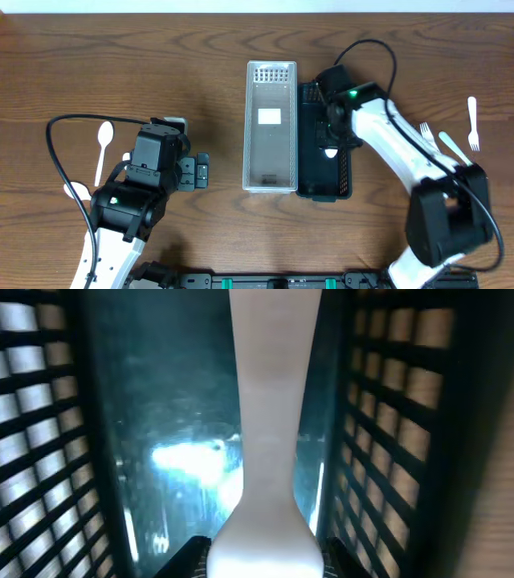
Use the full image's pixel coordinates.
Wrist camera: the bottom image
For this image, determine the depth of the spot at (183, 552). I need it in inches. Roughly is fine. 3
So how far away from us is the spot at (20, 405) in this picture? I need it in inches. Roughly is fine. 4
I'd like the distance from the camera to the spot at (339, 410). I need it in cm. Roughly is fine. 14
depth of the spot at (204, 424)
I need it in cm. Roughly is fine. 15
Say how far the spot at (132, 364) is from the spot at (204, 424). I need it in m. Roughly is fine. 0.04
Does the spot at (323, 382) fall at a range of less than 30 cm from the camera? yes
